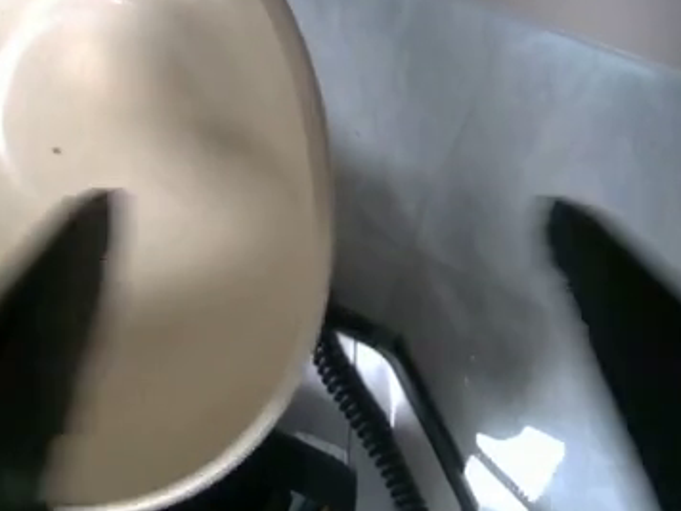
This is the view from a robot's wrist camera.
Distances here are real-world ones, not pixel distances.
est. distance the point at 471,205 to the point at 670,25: 25 cm
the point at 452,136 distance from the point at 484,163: 5 cm
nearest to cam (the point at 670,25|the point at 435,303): the point at 670,25
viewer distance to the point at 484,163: 69 cm
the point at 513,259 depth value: 71 cm
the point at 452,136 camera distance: 69 cm
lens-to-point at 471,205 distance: 70 cm
